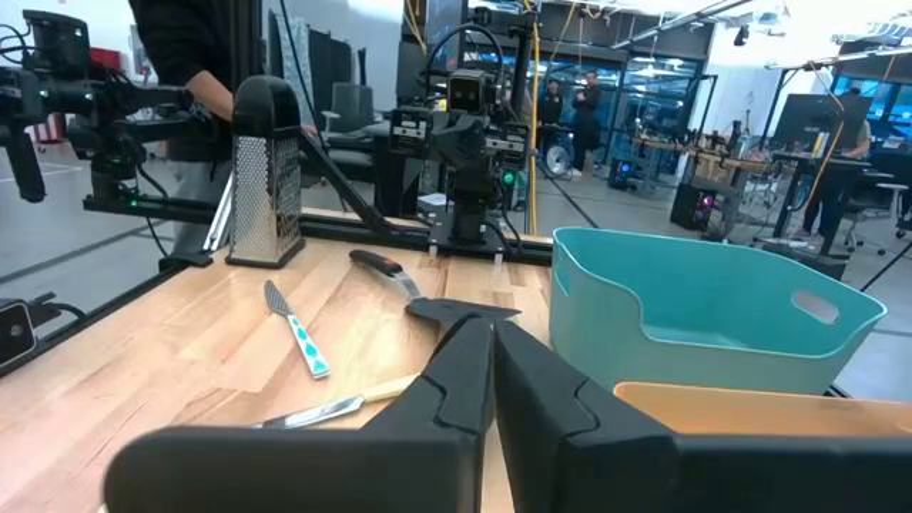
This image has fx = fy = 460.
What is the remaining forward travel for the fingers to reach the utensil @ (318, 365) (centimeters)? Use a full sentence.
Measured along the approach axis, the fingertips are short of the utensil @ (318, 365) by 25.4cm.
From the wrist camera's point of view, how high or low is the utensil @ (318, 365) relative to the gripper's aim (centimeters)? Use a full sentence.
The gripper's vertical error to the utensil @ (318, 365), expressed in its own frame, is 17.7cm down.
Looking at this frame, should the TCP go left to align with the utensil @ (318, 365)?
Yes.
